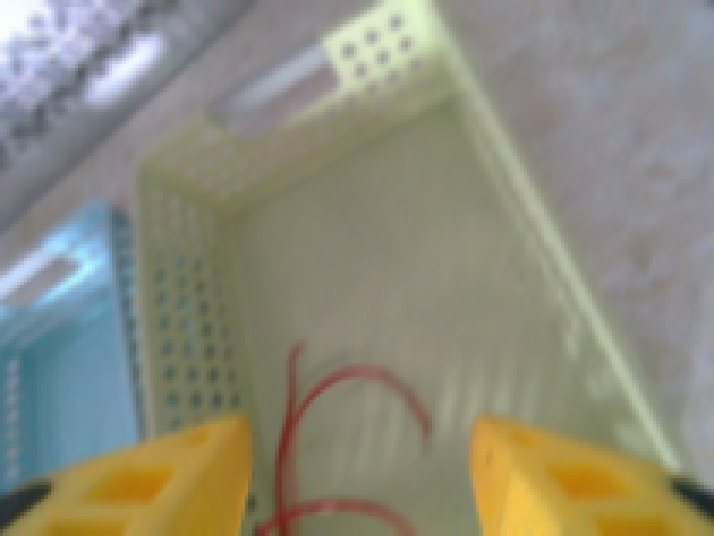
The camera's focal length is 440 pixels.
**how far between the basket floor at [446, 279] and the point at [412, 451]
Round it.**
The real-world distance between the basket floor at [446, 279] and the point at [412, 451] is approximately 10 cm.

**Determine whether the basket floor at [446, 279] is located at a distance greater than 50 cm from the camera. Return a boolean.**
false

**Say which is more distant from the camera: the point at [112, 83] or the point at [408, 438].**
As for the point at [112, 83] and the point at [408, 438], the farther away is the point at [112, 83].

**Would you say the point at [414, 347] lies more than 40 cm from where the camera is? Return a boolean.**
false

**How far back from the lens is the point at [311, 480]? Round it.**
Measured from the camera, the point at [311, 480] is 26 cm away.

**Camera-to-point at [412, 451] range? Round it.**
The distance from the camera to the point at [412, 451] is 24 cm.

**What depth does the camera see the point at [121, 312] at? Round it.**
The distance between the lens and the point at [121, 312] is 24 cm.

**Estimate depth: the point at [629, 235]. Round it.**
The point at [629, 235] is at a depth of 22 cm.

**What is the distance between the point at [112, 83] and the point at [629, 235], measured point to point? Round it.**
Taking depth into account, the point at [112, 83] and the point at [629, 235] are 46 cm apart.

